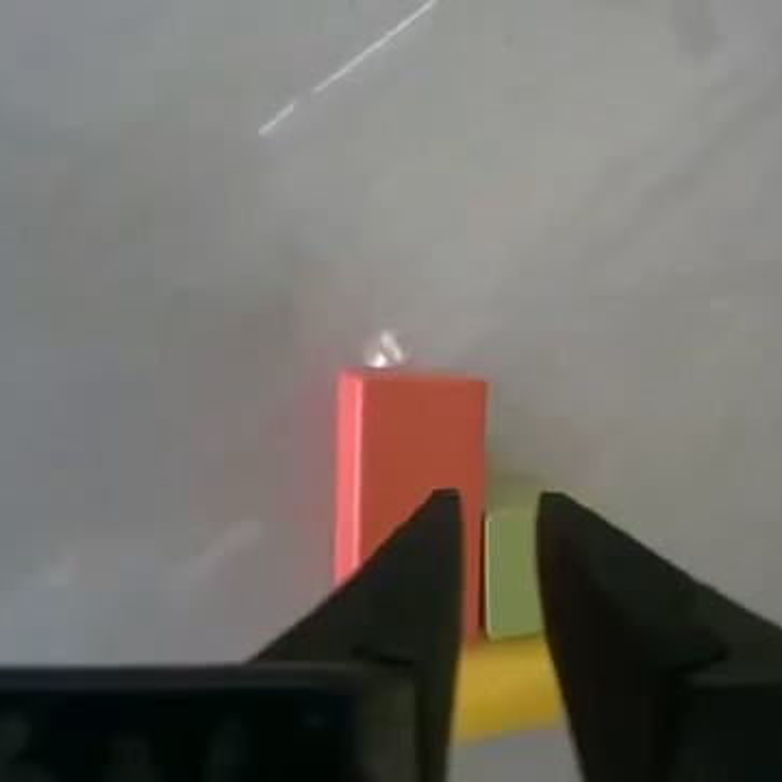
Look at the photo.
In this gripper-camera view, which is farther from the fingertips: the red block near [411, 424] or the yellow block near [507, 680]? the yellow block
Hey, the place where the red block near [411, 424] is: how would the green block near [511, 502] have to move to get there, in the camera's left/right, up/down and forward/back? 23 millimetres to the left, 19 millimetres up, 14 millimetres back
